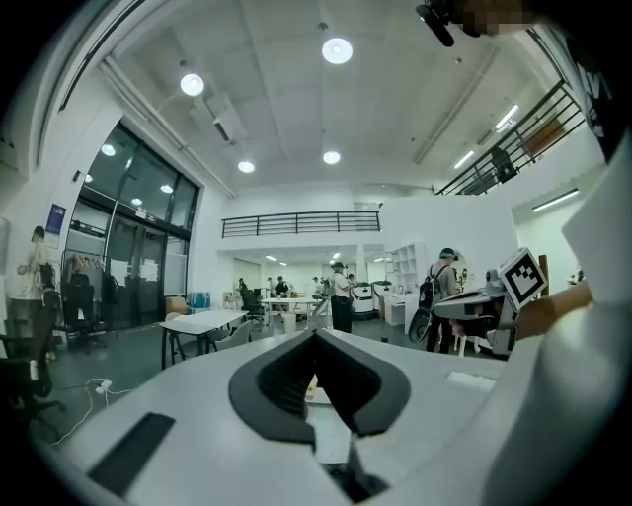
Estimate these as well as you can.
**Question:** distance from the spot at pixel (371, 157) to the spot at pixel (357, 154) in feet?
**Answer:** 2.0 ft.

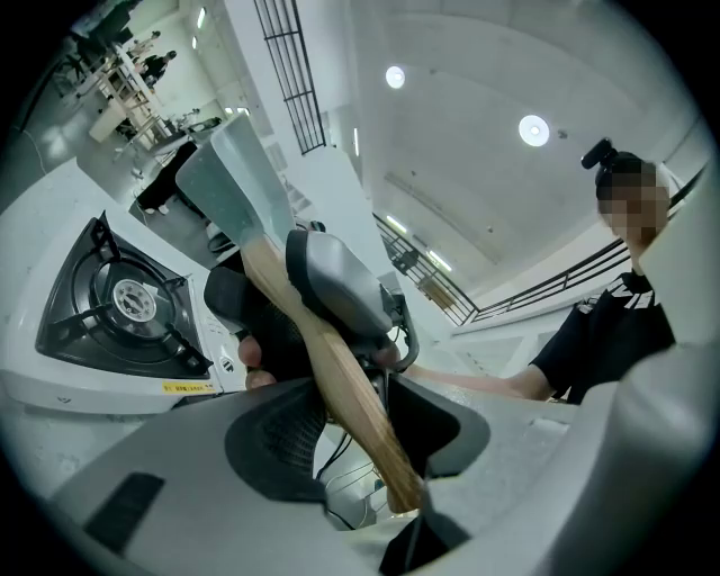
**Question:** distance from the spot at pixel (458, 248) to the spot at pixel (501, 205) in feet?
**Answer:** 7.8 ft.

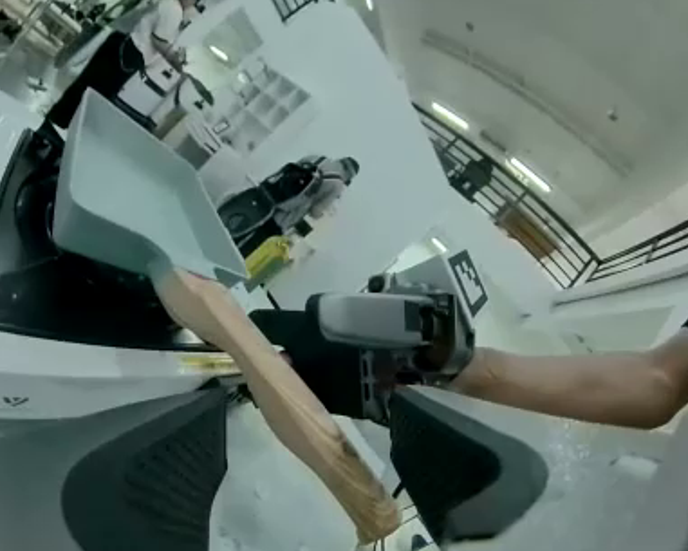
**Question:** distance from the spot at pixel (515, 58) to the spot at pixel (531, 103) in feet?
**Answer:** 3.2 ft.

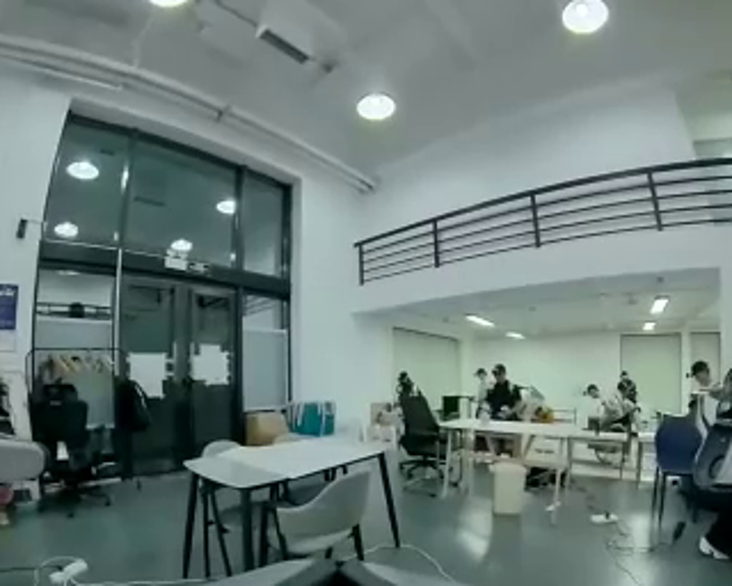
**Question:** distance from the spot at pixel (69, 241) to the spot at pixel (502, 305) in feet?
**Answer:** 19.5 ft.

